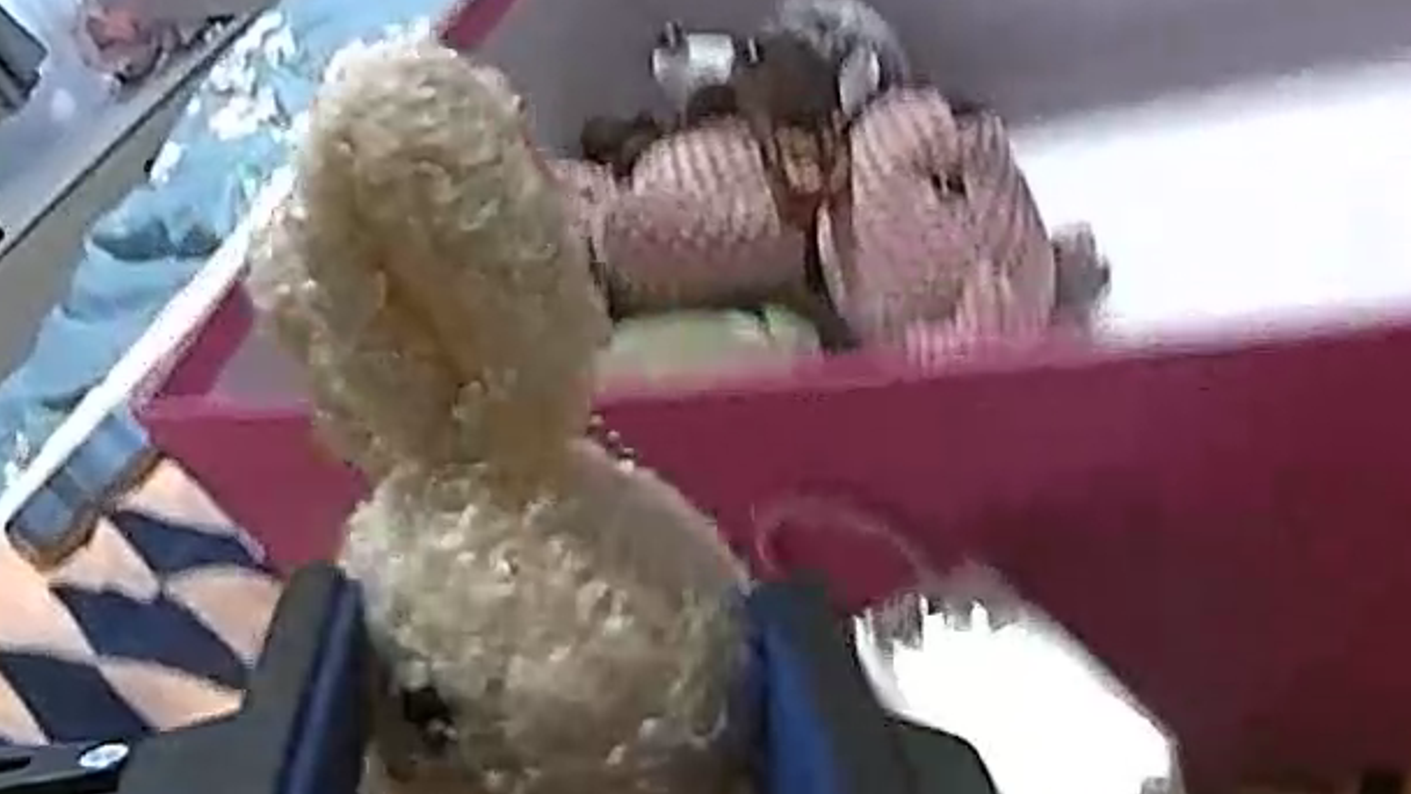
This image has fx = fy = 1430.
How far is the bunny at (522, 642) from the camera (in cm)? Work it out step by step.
Physical size ≈ 2.8 cm
Edges: (380, 664), (742, 608)
Size in the image = √((742 - 380)² + (664 - 608)²) = 366 px
Distance = focal length · physical size / size in the image = 1430 · 2.8 / 366 = 10.9 cm
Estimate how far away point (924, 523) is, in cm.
20.5
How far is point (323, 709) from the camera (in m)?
0.095
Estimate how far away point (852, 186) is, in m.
0.314
